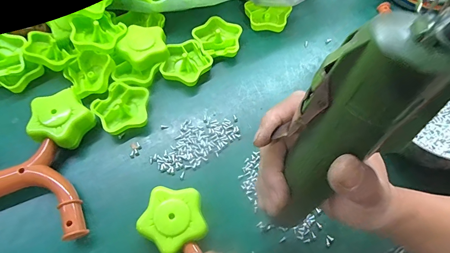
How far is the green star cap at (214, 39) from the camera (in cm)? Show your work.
Edges: (191, 33), (241, 33)
Physical size ≈ 7.3 cm
Size in pixels = 241 − 191 = 50 px
Focal length ≈ 300 px
Depth = focal length × physical size ÷ size in pixels = 300 × 7.3 ÷ 50 = 43.8 cm
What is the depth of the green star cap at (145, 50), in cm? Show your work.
Edges: (115, 48), (167, 48)
Physical size ≈ 6.9 cm
Size in pixels = 167 − 115 = 52 px
Depth = focal length × physical size ÷ size in pixels = 300 × 6.9 ÷ 52 = 39.8 cm
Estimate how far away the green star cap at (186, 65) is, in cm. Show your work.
Edges: (167, 46), (213, 61)
Physical size ≈ 6.6 cm
Size in pixels = √((213 − 167)² + (61 − 46)²) = 48 px
Depth = focal length × physical size ÷ size in pixels = 300 × 6.6 ÷ 48 = 41.2 cm
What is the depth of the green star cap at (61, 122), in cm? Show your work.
Edges: (27, 124), (96, 124)
Physical size ≈ 7.8 cm
Size in pixels = 96 − 27 = 69 px
Depth = focal length × physical size ÷ size in pixels = 300 × 7.8 ÷ 69 = 33.9 cm
